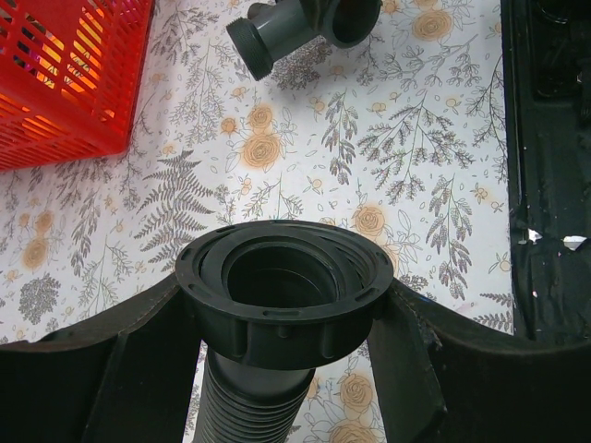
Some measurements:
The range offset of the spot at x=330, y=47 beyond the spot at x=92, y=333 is 33 cm.
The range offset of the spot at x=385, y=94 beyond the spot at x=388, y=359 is 26 cm.
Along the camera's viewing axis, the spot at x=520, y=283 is 28 cm out.
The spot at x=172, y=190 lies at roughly 41 cm from the camera.
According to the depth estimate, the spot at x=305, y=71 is 41 cm from the camera.
